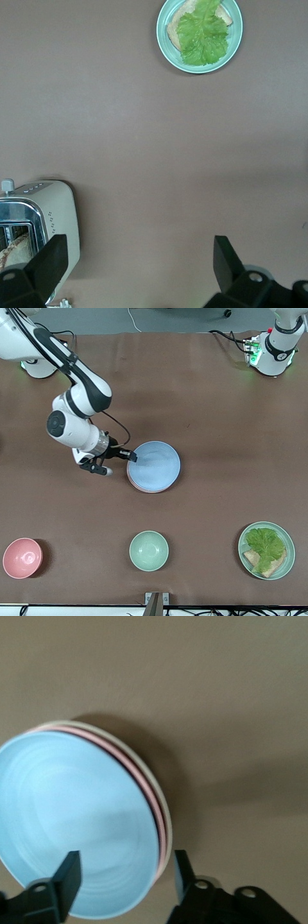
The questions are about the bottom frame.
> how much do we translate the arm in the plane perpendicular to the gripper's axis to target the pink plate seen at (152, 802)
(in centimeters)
Jog 1.9 cm to the right and 2.8 cm up.
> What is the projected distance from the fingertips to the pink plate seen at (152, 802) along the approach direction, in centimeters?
About 4.7 cm, forward only.
